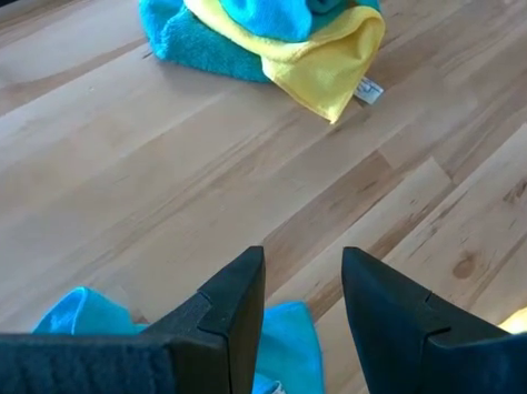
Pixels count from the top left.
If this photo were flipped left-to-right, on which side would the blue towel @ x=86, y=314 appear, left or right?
right
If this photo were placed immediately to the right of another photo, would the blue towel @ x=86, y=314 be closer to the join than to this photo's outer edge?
yes
